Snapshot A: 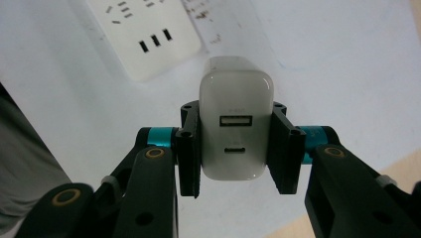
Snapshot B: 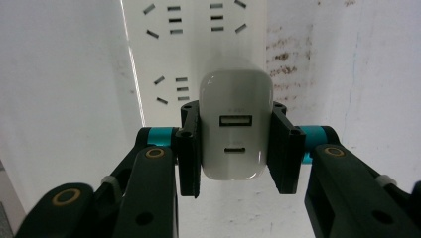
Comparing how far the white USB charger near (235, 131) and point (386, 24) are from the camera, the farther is point (386, 24).
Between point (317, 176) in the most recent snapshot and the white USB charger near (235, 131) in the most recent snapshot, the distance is 3.9 centimetres.
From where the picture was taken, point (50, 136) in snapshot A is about 25.8 centimetres away.
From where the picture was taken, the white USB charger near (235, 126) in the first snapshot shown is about 9.8 centimetres away.
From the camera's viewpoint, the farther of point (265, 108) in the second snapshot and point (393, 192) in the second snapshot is point (265, 108) in the second snapshot.
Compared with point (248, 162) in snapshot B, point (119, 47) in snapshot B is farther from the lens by 5.6 centimetres.
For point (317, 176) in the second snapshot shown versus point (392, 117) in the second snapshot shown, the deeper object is point (392, 117) in the second snapshot shown.
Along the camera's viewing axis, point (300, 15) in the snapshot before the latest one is 27.8 centimetres out.
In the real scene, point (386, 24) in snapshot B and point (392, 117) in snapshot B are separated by 8.3 centimetres, point to point.
